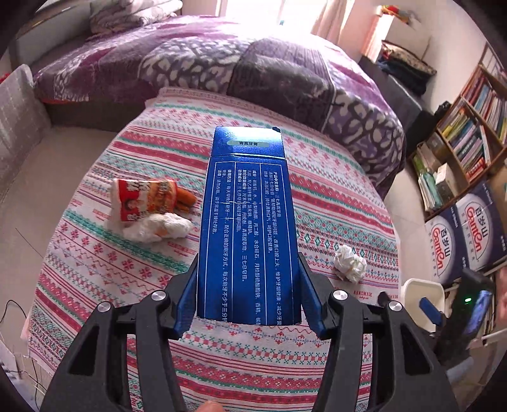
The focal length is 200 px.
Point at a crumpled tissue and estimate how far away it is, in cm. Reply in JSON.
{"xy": [158, 227], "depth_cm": 21.5}
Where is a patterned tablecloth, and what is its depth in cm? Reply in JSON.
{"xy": [253, 364], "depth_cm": 18.4}
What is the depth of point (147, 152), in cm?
30.0
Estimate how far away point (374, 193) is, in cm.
38.4
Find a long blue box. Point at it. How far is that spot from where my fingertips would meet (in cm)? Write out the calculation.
Where the fingertips would meet: pixel (249, 260), depth: about 13.1 cm
Long blue box: pixel (247, 222), depth: about 11.1 cm
Ahead = object depth - fingertip depth = 11.1 - 13.1 = -2.0 cm
Right of the fingertips: about -0.1 cm
Down from the fingertips: about -2.8 cm
Straight-line distance = sqrt(ahead^2 + right^2 + down^2) = sqrt((-2.0)^2 + (-0.1)^2 + (-2.8)^2) = 3.4 cm
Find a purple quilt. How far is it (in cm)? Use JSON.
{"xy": [196, 54], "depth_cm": 39.1}
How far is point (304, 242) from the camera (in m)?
0.277
